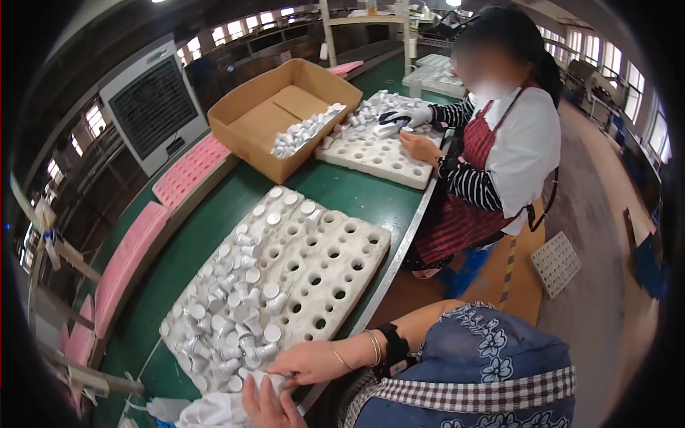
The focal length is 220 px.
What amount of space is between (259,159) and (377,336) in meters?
0.56

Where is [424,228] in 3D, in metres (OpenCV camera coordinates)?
(0.264, 0.050, 0.674)

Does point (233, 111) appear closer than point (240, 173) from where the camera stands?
Yes

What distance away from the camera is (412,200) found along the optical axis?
564 millimetres

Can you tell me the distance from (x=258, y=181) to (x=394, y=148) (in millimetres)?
476

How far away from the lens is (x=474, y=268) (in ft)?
2.65

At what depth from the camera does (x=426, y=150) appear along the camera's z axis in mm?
569

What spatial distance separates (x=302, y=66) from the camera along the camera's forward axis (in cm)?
76.5

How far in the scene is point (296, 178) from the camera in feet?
2.23

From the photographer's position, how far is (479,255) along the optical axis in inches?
29.01

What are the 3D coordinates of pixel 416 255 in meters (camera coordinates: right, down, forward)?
(0.232, 0.133, 0.652)

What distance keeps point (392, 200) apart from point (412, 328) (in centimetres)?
34.8

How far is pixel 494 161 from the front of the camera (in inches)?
17.48

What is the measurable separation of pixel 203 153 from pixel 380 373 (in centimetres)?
101.7

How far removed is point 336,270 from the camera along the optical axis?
1.404 feet

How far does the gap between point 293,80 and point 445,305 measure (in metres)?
0.99

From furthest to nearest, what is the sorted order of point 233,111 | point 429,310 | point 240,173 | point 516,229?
point 240,173 > point 233,111 > point 516,229 > point 429,310

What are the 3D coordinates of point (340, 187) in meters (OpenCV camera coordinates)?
(-0.006, -0.074, 0.625)

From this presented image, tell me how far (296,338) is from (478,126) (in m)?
0.72

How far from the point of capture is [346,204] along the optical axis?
578mm

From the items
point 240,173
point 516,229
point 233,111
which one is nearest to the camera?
point 516,229

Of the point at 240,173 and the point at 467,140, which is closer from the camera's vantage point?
the point at 467,140

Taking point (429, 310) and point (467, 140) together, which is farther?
point (467, 140)
